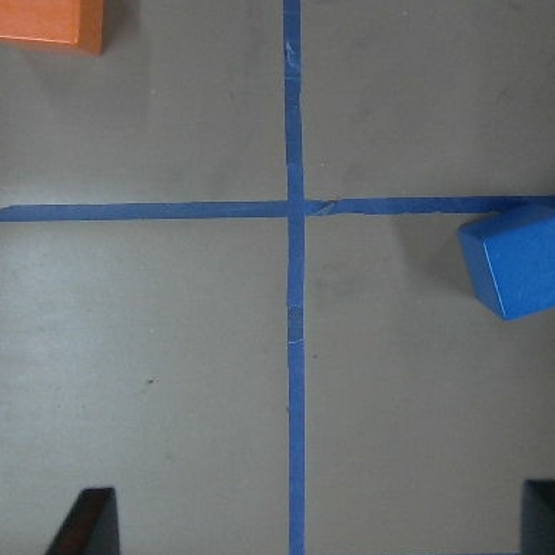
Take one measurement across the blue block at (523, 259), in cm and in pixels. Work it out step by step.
Physical span ≈ 5.9 cm
Edges: (509, 212), (539, 310)
Span in pixels = √((539 - 509)² + (310 - 212)²) = 102 px
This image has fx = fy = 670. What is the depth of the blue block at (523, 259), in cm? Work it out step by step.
Depth = focal length × physical span / span in pixels = 670 × 5.9 / 102 = 38.8 cm
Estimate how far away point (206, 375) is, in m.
0.422
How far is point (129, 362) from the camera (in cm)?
42.1
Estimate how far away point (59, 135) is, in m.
0.398
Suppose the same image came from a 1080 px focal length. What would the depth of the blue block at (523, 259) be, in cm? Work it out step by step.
Depth = focal length × physical span / span in pixels = 1080 × 5.9 / 102 = 62.5 cm
